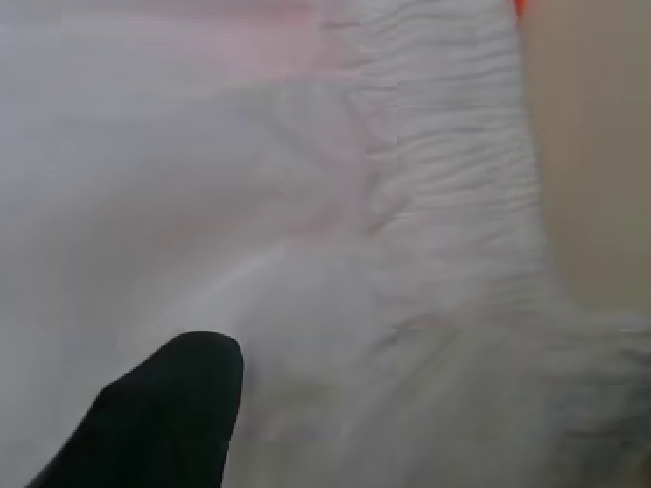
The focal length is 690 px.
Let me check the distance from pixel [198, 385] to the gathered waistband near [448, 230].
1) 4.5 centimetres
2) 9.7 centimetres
1)

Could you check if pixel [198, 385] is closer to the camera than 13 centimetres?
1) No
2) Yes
2)

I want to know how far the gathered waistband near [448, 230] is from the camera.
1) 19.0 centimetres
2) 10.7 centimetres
2)

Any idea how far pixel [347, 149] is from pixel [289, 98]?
1.4 centimetres.

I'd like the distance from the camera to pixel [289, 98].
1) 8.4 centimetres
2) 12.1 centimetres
2)

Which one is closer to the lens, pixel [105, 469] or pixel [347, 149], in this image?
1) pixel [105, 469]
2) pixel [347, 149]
1)

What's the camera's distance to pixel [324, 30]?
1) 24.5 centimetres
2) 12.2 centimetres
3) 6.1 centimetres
2)

